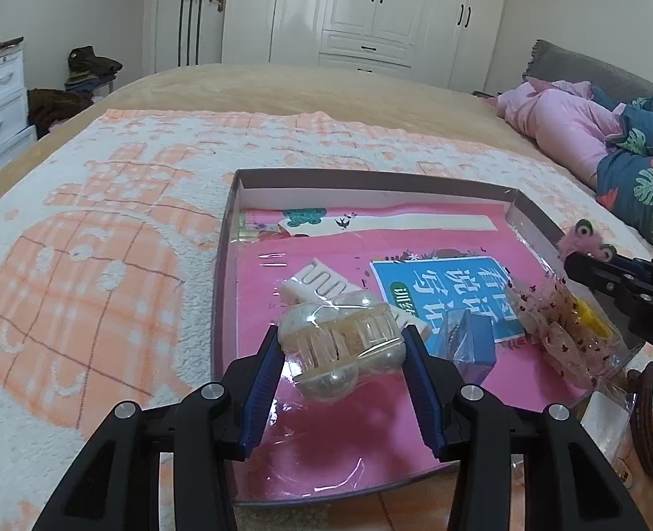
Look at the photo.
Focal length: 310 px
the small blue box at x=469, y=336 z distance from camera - 129 millimetres
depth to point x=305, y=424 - 132 millimetres
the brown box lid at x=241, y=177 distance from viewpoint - 235 millimetres
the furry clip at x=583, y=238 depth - 145 millimetres
